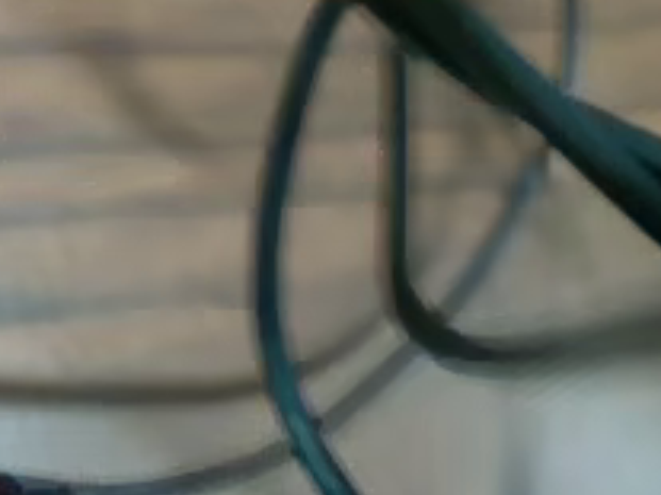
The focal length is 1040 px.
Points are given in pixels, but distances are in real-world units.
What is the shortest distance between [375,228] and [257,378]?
0.043m

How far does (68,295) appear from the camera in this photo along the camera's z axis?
0.651 feet

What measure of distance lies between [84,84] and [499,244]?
0.404 ft

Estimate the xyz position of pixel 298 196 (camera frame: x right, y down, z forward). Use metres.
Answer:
(-0.006, -0.011, 0.227)

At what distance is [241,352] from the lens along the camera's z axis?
0.227 m

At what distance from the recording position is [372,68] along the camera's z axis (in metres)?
0.232

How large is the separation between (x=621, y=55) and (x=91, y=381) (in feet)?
0.566

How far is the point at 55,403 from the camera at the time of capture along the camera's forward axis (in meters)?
0.203

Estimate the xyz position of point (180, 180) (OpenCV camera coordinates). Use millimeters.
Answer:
(-28, -13, 208)

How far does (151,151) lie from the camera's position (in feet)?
0.663

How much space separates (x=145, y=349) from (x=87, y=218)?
0.030 metres

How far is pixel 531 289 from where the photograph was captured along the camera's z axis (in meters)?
0.287

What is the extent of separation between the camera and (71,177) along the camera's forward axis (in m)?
0.193

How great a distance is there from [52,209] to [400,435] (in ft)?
0.368

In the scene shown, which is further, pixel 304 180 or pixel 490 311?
pixel 490 311

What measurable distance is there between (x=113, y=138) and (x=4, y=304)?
34 millimetres

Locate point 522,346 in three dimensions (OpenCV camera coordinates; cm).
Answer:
(5.4, 2.8, 28.9)

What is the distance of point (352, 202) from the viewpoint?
0.779 feet

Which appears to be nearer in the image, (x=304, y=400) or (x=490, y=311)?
(x=304, y=400)

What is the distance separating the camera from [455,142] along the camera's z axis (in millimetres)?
254
